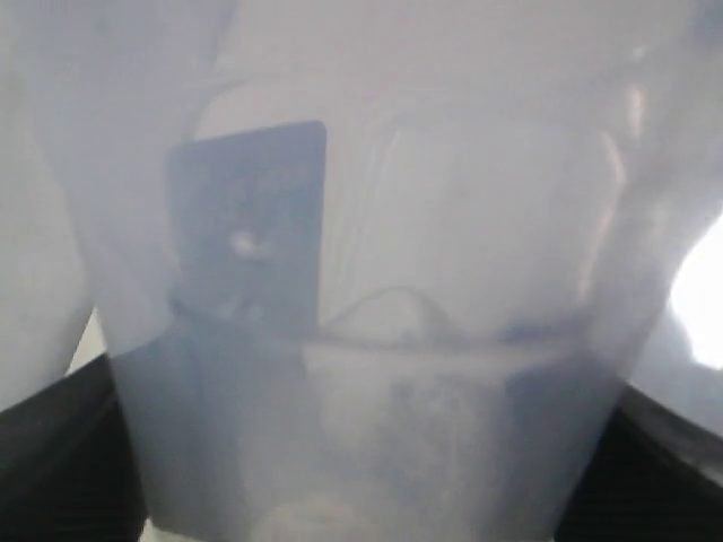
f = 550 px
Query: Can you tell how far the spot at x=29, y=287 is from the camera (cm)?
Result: ~37.7 cm.
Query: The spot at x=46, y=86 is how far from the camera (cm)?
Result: ~35.4 cm.
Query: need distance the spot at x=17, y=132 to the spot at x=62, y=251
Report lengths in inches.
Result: ~3.3 in.
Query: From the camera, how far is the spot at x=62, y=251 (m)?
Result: ~0.393 m.
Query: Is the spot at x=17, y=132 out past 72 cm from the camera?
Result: No.
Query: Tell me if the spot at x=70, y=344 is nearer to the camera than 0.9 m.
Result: Yes.
